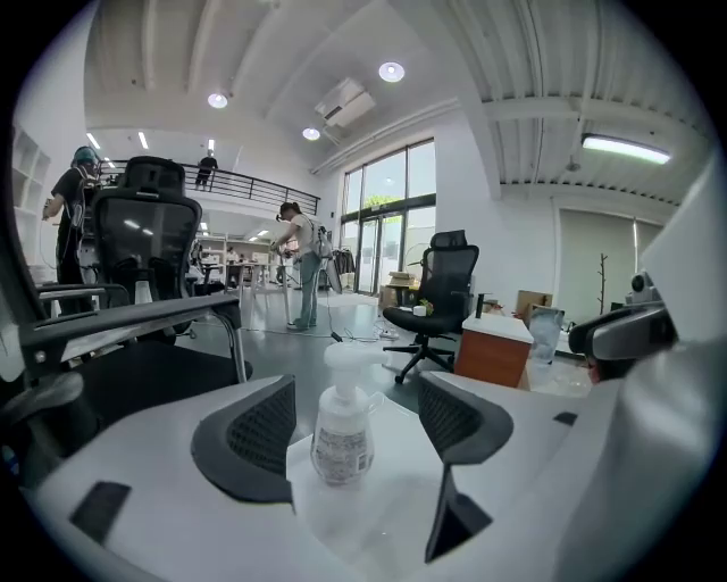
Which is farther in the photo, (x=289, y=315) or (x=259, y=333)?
(x=289, y=315)

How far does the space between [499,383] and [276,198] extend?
6.729m

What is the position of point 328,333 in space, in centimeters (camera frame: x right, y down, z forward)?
(-33.8, 48.5, 191.9)

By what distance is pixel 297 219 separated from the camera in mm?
1660

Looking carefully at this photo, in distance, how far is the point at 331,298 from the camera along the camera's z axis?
166.80 inches

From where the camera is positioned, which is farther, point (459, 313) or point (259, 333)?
point (259, 333)

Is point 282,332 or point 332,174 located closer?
point 282,332

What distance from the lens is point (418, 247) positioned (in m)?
3.937

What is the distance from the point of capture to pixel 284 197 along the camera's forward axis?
5245 mm

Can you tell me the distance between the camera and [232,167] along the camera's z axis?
4.022m

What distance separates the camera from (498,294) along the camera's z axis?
8.435ft

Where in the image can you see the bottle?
[343, 416]

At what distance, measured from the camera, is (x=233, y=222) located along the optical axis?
4.784m

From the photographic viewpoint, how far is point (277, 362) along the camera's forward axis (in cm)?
121.4

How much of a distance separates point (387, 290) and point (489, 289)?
2.005 metres

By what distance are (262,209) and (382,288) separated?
4474 mm

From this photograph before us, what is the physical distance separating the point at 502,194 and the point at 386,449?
396.6 centimetres

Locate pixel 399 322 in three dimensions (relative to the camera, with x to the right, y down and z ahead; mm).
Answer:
(281, 212, 1151)
